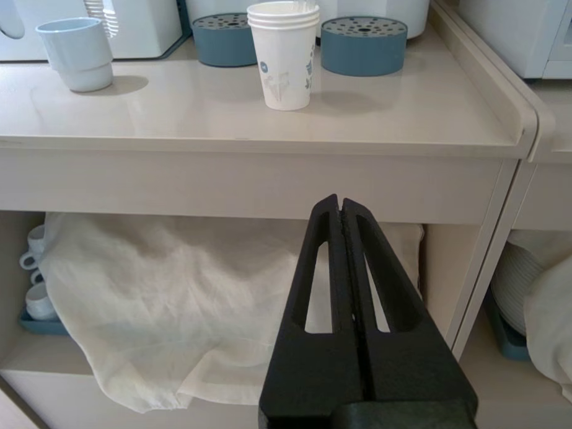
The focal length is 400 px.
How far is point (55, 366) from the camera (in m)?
0.766
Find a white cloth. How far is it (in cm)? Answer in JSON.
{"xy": [168, 286], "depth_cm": 71.2}
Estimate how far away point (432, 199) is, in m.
0.436
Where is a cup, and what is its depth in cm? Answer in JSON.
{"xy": [72, 36], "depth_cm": 47.1}
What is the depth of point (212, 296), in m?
0.702
